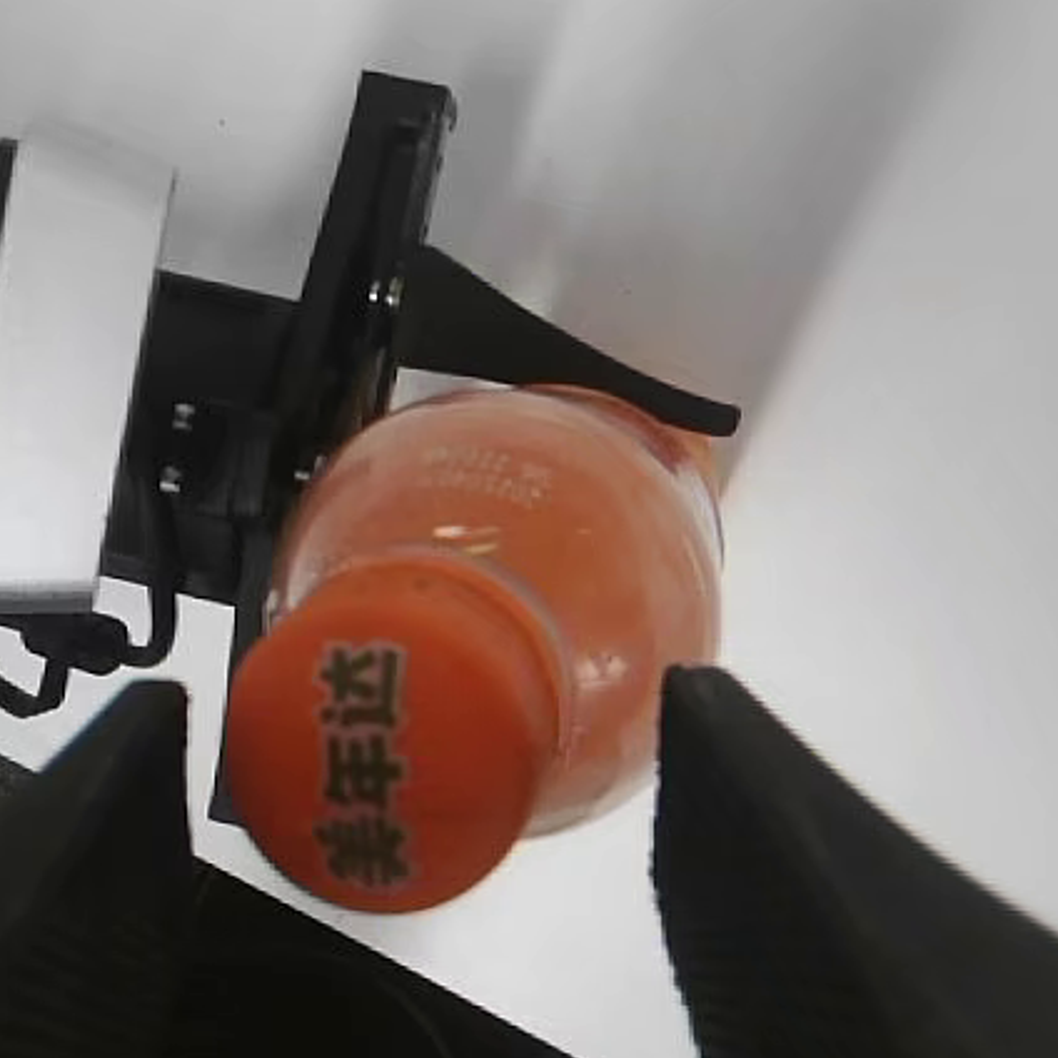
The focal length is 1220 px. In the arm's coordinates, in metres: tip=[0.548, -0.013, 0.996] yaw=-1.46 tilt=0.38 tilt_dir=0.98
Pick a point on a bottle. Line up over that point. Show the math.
Bottle: pixel (495, 575)
Where the gripper would land: (425, 766)
Offset right in the picture: about 0.007 m
Offset up in the picture: about 0.021 m
Picture right, in the arm's axes = (cos(yaw), sin(yaw)) = (cos(-1.46), sin(-1.46)) = (0.111, -0.994)
Picture up, in the arm's axes = (-sin(yaw), cos(yaw)) = (0.994, 0.111)
Move = offset right * picture right + offset up * picture up = 0.007 * (0.111, -0.994) + 0.021 * (0.994, 0.111) = (0.022, -0.005) m
Goal = tip + move = (0.548, -0.013) + (0.022, -0.005) = (0.570, -0.018) m
Distance to move = sqrt(0.022^2 + (-0.005)^2) = 0.023 m
Lined up before moving (within 0.02 m)? 0.023 >= 0.02, so no
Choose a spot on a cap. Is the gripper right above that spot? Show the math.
Cap: pixel (395, 707)
Where the gripper would land: (425, 766)
Offset right in the picture: about 0.002 m
Offset up in the picture: about 0.012 m
Picture right, in the arm's axes = (cos(yaw), sin(yaw)) = (cos(-1.46), sin(-1.46)) = (0.111, -0.994)
Picture up, in the arm's axes = (-sin(yaw), cos(yaw)) = (0.994, 0.111)
Move = offset right * picture right + offset up * picture up = 0.002 * (0.111, -0.994) + 0.012 * (0.994, 0.111) = (0.012, -0.001) m
Goal = tip + move = (0.548, -0.013) + (0.012, -0.001) = (0.560, -0.014) m
Distance to move = sqrt(0.012^2 + (-0.001)^2) = 0.012 m
Lined up (within 0.02 m)? 0.012 < 0.02, so yes
